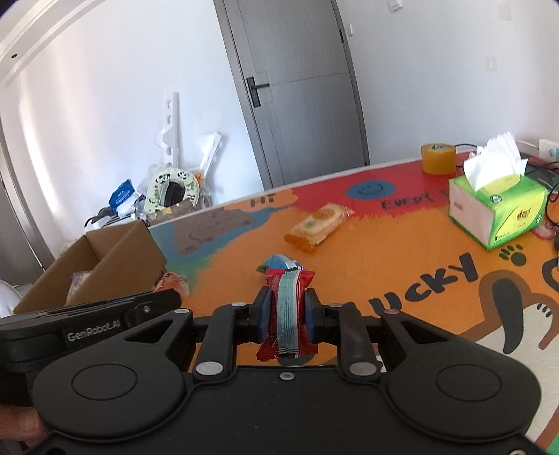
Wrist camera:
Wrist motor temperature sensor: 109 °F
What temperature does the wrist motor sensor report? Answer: 109 °F
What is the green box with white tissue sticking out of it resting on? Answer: The painted table
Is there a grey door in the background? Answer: Yes
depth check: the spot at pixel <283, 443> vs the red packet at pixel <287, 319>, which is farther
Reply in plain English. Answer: Looks like the red packet at pixel <287, 319>.
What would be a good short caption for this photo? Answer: Robot gripper over a colourful painted table
